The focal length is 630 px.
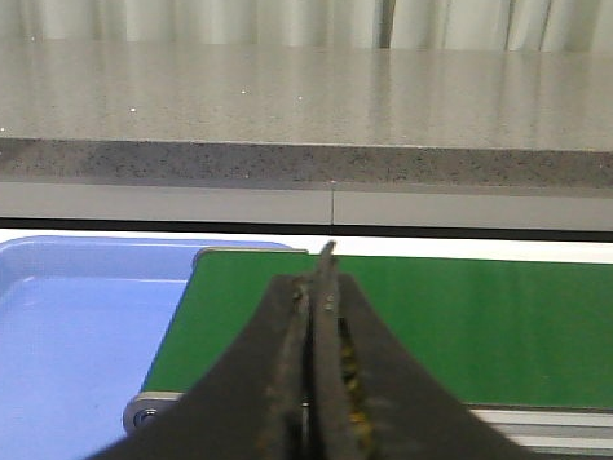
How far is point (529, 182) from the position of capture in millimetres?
614

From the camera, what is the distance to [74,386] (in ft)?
1.39

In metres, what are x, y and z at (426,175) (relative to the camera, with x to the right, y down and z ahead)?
(0.116, -0.053, 0.612)

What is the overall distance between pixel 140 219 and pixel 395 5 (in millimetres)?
585

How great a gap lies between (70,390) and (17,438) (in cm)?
4.4

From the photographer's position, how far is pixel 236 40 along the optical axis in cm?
102.3

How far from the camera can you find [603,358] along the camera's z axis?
350mm

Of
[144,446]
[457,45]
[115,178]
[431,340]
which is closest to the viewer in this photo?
[144,446]

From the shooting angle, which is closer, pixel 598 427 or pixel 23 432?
pixel 598 427

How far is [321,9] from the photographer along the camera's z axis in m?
1.01

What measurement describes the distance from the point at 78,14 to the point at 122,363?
76.0 cm

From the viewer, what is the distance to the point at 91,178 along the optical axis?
618 mm

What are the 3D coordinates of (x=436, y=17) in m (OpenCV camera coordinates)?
(0.210, -0.343, 0.997)

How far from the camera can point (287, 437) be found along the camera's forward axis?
7.4 centimetres

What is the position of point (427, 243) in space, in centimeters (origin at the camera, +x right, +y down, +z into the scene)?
(11.9, 1.3, 62.6)

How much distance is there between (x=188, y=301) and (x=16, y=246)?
0.22m

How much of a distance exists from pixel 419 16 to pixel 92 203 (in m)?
0.62

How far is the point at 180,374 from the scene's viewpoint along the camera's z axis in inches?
13.16

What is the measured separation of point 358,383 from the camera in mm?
81

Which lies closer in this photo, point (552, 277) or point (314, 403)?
point (314, 403)

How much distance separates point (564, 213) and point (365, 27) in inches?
20.24

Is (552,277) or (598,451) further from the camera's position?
(552,277)

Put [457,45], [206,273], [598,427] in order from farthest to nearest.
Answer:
[457,45], [206,273], [598,427]
